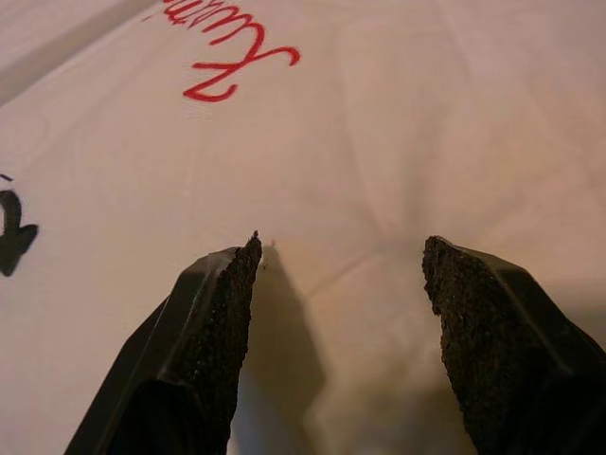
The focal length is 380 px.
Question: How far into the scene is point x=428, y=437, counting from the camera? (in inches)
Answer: 3.3 in

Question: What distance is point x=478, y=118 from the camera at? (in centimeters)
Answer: 13.2 cm

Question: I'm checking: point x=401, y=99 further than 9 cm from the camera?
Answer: yes

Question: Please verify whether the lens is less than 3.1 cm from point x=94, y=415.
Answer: no

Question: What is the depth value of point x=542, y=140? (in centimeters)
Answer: 12.2 cm

